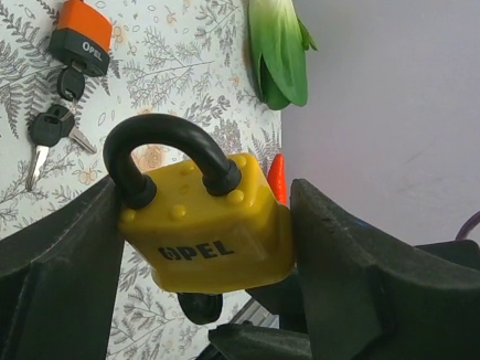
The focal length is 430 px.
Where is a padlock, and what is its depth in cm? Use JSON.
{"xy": [203, 218], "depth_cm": 11.8}
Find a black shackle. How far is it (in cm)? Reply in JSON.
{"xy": [161, 129], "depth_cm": 10.3}
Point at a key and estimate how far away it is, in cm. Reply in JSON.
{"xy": [46, 127], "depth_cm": 29.6}
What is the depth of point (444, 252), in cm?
19.8
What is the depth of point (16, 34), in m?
0.283
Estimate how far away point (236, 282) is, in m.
0.134
